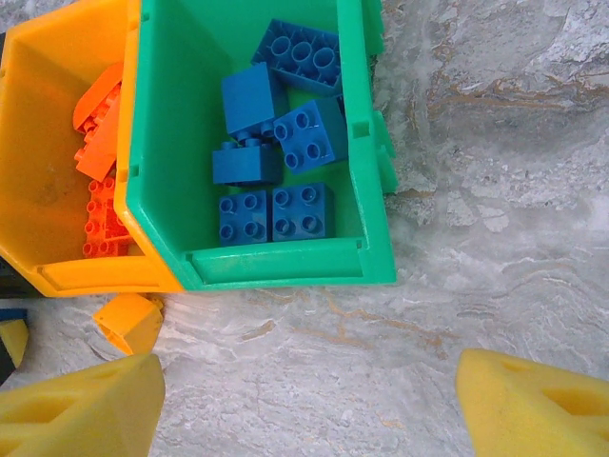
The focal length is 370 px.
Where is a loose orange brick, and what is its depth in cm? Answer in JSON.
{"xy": [128, 321], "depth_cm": 23.7}
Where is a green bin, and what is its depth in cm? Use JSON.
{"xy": [285, 269], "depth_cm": 18.7}
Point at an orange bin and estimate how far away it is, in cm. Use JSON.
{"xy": [86, 274], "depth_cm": 23.2}
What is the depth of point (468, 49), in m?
0.212
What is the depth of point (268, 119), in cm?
21.1
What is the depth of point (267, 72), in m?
0.218
